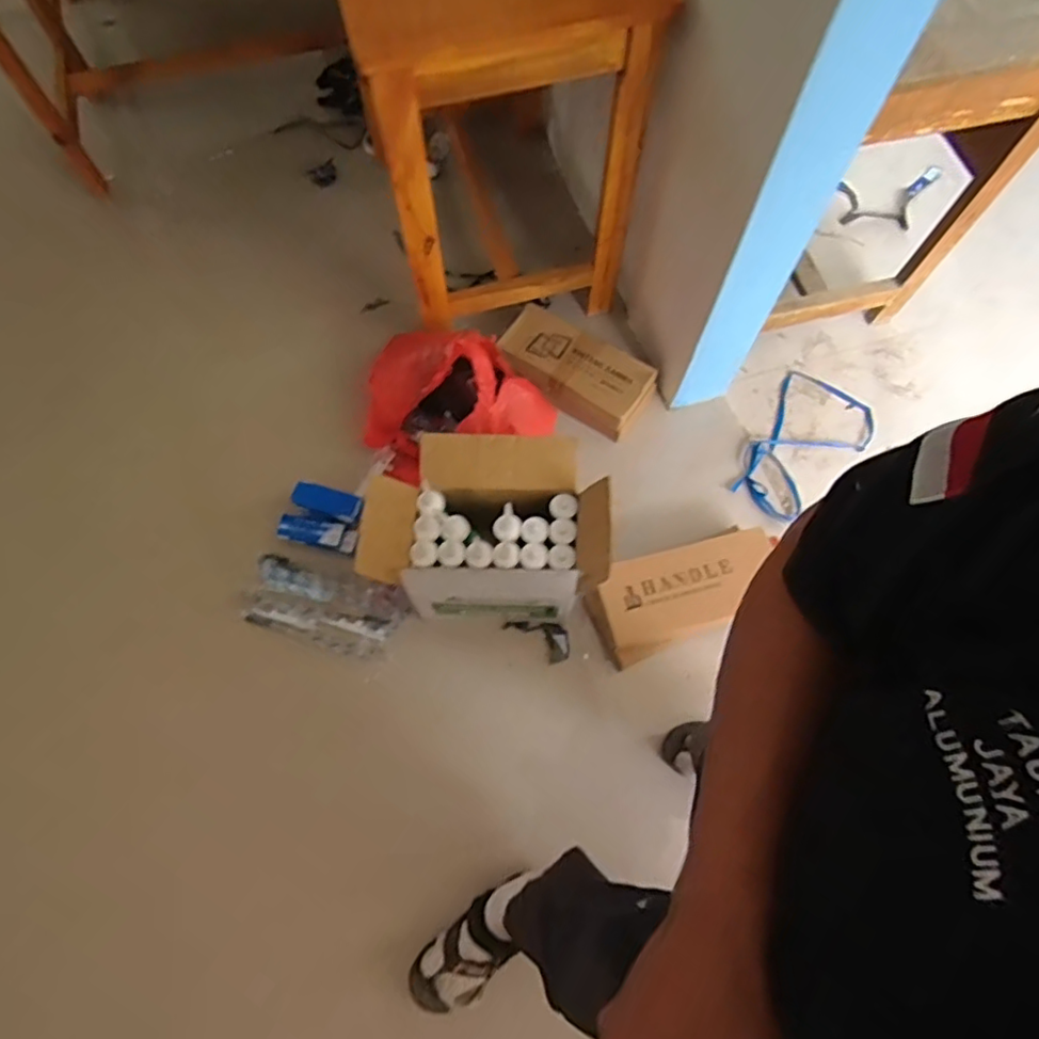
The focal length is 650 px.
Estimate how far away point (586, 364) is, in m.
1.468
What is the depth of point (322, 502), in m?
1.356
